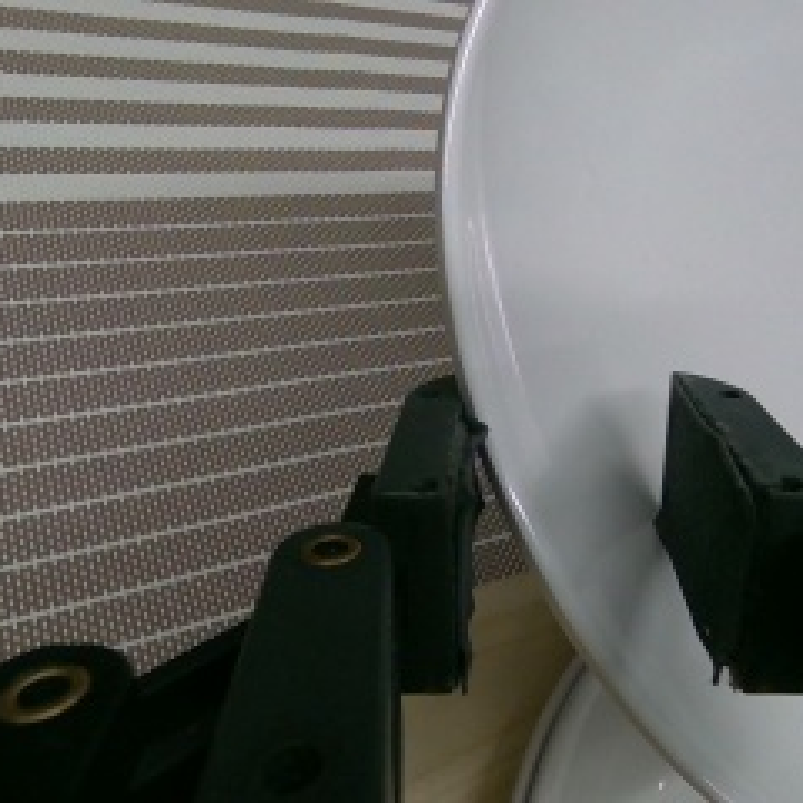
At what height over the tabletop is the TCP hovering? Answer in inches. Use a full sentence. The tool tip's height over the tabletop is 4.3 in.
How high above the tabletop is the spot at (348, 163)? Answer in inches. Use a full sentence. The spot at (348, 163) is 0.0 in above the tabletop.
